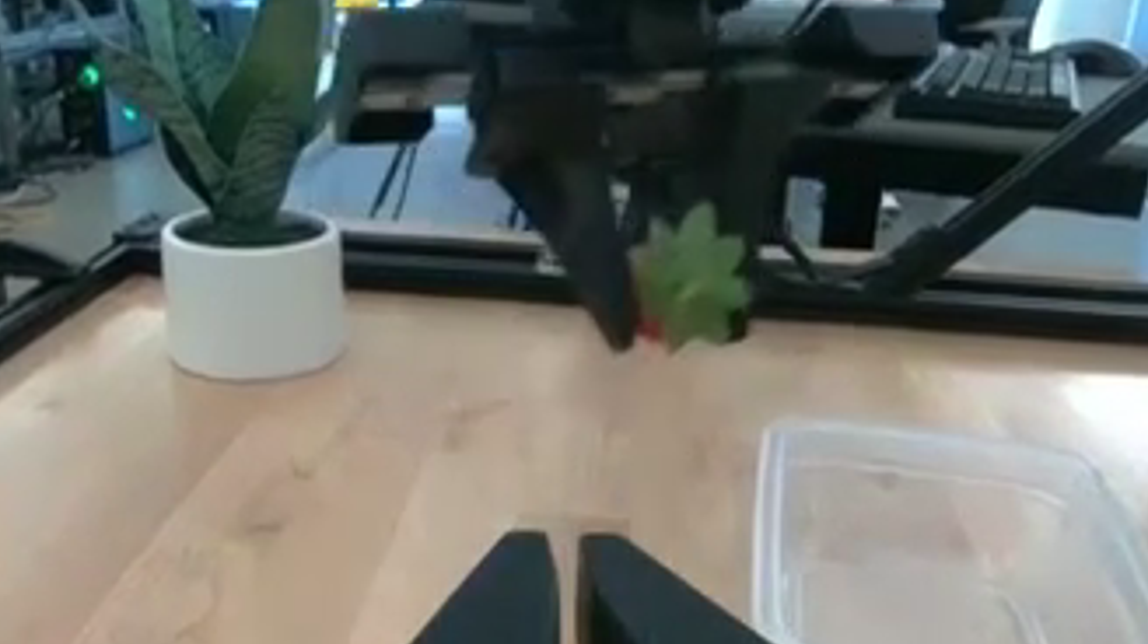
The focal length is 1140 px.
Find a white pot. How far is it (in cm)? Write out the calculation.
Location: (257, 299)
Endpoints: (166, 295), (341, 295)
Span in pixels = 341 - 166 = 175 px
True span ≈ 9.2 cm
Depth = focal length · true span / span in pixels = 1140 · 9.2 / 175 = 59.9 cm
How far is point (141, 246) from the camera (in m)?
0.756
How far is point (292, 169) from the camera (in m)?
0.594
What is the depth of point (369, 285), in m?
0.745
